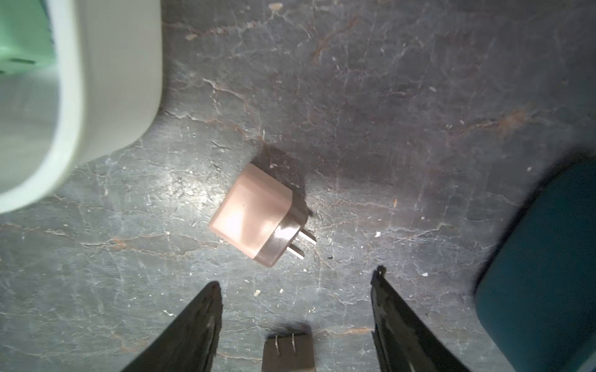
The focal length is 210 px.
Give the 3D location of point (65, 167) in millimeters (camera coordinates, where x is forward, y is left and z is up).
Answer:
(70, 77, 4)

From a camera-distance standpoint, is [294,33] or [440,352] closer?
[440,352]

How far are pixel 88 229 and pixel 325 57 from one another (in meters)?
0.190

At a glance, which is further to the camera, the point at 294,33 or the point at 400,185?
the point at 400,185

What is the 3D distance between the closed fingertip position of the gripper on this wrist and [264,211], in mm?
44

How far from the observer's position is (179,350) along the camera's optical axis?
0.069 m

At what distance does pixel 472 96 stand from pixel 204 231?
0.620 ft

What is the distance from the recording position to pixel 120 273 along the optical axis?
0.515ft

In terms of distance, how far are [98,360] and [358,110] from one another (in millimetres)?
288

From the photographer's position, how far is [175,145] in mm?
129

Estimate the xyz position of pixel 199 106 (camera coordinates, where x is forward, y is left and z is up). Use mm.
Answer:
(123, 55, 41)

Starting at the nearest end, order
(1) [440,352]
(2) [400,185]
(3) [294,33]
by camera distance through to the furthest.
(1) [440,352] → (3) [294,33] → (2) [400,185]

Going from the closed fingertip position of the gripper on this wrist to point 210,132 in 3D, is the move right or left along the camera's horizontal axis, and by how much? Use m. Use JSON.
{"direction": "left", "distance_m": 0.051}

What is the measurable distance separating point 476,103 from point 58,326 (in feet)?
1.131

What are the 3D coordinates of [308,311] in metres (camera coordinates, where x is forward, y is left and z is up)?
(0.171, -0.012, -0.099)

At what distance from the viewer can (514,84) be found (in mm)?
121

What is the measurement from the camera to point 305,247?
0.153 metres

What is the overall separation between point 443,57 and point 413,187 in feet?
0.240

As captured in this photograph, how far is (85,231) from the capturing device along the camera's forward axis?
0.479ft

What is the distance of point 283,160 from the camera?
0.437 ft

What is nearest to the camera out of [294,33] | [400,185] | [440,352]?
[440,352]

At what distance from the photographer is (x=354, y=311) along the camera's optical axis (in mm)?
171

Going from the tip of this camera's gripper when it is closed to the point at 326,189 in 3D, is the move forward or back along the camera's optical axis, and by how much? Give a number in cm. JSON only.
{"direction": "forward", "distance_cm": 4.4}

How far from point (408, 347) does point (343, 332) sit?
129 mm

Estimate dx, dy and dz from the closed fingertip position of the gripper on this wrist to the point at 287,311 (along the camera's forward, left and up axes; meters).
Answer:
(0.075, 0.006, -0.049)

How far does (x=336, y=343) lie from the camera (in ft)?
0.596
